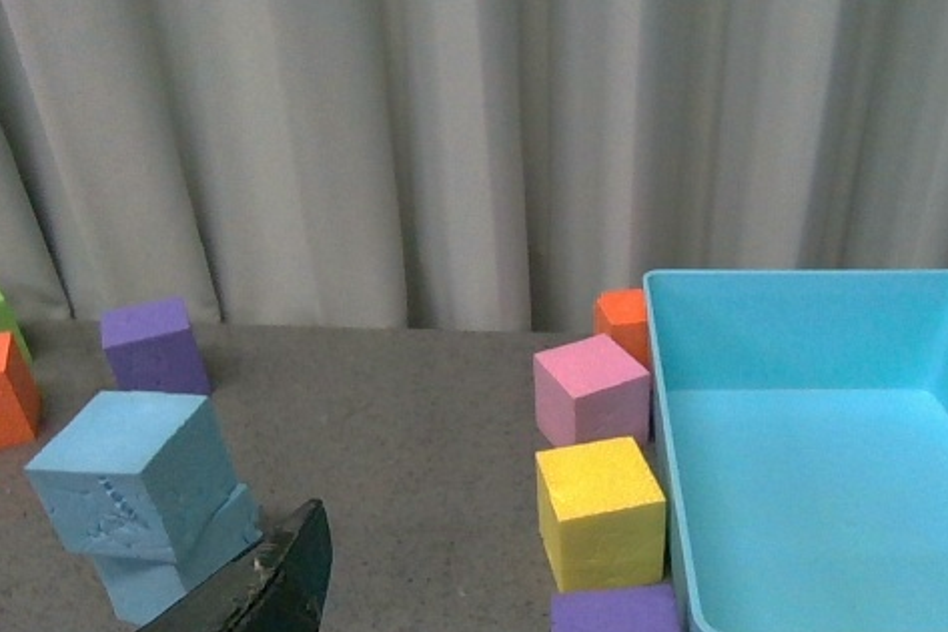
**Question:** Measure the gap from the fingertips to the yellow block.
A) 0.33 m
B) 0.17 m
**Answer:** A) 0.33 m

